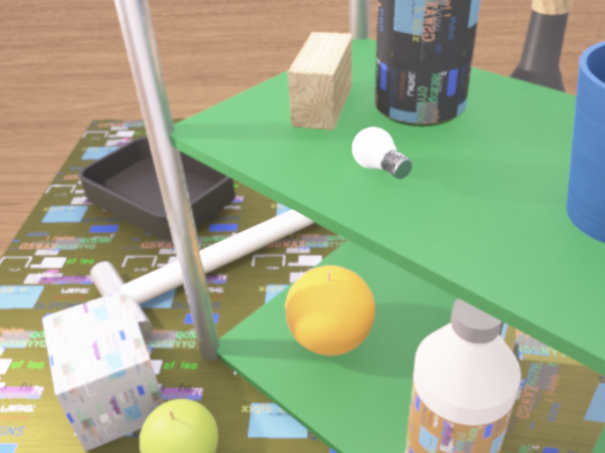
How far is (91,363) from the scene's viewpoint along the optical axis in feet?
1.551

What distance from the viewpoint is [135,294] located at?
0.620 metres

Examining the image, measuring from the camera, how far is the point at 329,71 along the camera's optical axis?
0.390 m

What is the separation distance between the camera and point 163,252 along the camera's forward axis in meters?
0.704

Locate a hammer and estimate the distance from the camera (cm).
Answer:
(210, 261), 65.7 cm

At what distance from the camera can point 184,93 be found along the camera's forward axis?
244.5 centimetres

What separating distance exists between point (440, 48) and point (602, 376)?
0.801ft

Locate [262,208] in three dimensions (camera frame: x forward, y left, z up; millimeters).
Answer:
(763, 52, 23)

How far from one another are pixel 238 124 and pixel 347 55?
95 mm

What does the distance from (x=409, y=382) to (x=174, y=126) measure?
0.302 metres

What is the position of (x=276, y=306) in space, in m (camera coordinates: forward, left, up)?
(0.613, 0.027, -0.083)

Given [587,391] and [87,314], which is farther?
[87,314]

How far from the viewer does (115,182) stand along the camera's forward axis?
823 mm

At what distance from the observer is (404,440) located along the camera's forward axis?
1.593 feet

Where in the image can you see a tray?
(144, 188)

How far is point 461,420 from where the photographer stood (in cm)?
37.8

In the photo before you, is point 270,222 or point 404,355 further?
point 270,222

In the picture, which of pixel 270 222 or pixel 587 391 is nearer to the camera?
pixel 587 391

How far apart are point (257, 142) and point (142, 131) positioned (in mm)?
587
